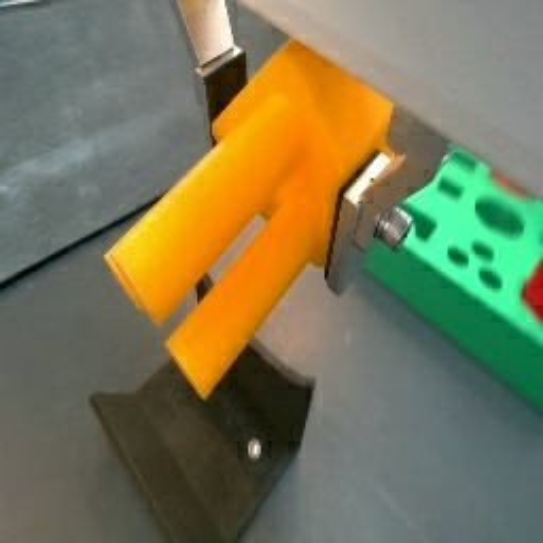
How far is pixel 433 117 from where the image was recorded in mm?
68

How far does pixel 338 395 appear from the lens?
0.29m

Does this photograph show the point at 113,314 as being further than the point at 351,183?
Yes

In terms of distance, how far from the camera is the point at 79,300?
0.33 metres

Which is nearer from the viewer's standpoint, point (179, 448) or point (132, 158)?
point (179, 448)

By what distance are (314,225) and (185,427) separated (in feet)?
0.61

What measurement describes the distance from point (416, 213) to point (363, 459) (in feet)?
0.71

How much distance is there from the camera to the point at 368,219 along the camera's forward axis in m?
0.12

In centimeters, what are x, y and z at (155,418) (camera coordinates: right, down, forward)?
(-8.7, 8.8, 26.1)

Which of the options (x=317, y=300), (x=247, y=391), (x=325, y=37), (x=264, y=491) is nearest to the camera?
(x=325, y=37)

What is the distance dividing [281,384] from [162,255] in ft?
0.50

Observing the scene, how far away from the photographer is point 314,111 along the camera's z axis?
11.6 centimetres

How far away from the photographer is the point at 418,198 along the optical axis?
0.38 metres

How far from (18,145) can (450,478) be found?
1.554 ft

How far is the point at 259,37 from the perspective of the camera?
551mm

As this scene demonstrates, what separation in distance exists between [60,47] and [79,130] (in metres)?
0.07

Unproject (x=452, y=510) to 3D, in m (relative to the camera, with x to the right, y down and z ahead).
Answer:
(0.141, 0.134, 0.246)

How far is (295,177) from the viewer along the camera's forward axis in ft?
0.41

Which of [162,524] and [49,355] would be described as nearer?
[162,524]

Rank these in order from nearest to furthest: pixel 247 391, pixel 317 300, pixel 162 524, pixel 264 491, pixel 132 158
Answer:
pixel 162 524 < pixel 264 491 < pixel 247 391 < pixel 317 300 < pixel 132 158

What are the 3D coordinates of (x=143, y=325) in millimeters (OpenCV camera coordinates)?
(-118, 39, 320)

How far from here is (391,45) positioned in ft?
0.22

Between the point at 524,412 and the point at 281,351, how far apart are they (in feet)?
0.73
